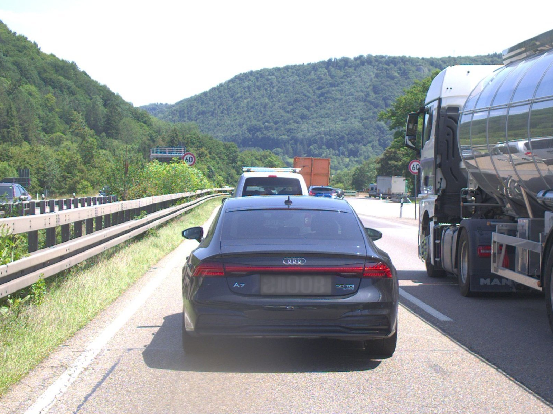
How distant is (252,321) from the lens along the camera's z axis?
9197 millimetres

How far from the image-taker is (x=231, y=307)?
9.25 metres

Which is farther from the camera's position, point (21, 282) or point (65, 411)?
point (21, 282)

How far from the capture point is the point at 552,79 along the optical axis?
13.4 metres

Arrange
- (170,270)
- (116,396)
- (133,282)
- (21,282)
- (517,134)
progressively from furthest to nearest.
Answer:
(170,270)
(133,282)
(517,134)
(21,282)
(116,396)

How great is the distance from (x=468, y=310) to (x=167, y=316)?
382 centimetres

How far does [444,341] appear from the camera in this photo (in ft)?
38.5

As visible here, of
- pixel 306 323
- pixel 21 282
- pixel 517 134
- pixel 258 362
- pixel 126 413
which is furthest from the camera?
pixel 517 134

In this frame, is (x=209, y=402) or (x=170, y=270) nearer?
(x=209, y=402)

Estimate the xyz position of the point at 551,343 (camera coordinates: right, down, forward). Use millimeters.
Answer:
(2722, 1338, 11746)

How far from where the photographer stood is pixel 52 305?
41.3 feet

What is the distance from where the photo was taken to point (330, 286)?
9296mm

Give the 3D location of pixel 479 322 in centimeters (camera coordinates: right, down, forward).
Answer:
(231, 130, 1353)

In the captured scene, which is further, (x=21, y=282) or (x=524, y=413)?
(x=21, y=282)

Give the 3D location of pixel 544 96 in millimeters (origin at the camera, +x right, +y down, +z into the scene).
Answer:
(3048, -1252, 13479)

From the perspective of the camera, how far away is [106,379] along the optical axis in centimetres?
928

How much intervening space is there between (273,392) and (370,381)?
3.13ft

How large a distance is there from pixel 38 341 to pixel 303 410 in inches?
125

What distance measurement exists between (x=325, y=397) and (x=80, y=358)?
9.05 ft

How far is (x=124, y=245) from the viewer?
2030 centimetres

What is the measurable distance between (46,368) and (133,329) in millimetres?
2751

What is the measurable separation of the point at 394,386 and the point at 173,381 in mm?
1696

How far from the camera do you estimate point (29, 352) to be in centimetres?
971
